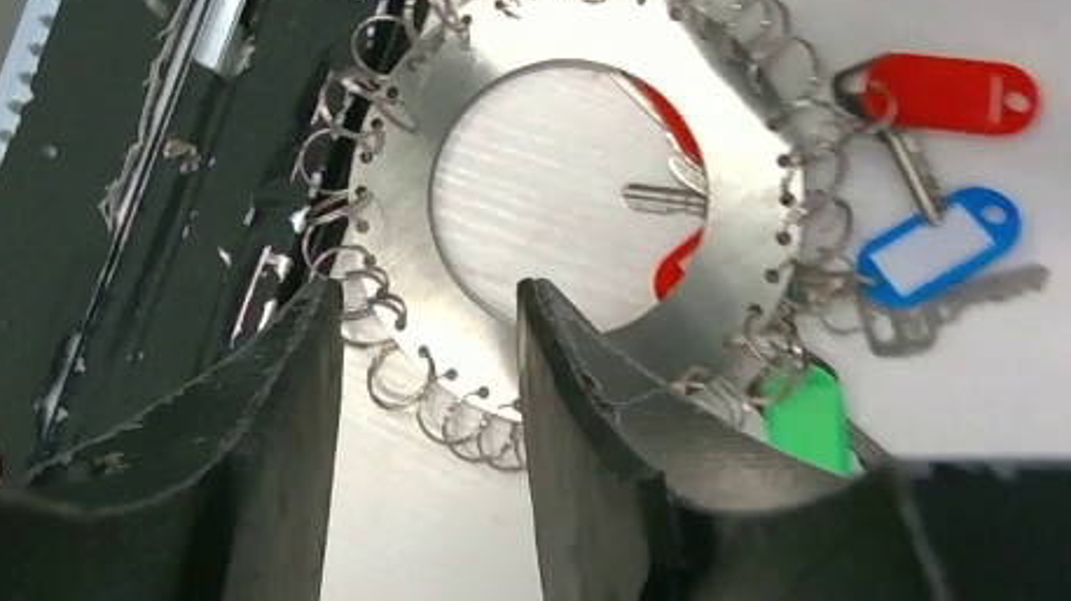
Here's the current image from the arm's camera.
### how wide would u say the red-tagged key located at (906, 90) is
Measure in centimetres. Number only.
2.2

### how wide would u say the blue tag located at (906, 265) is
Measure in centimetres. Number only.
2.2

### Please report the distance between the lens and the red-tagged key located at (906, 90). Measure in centimetres. Number only.
26.8

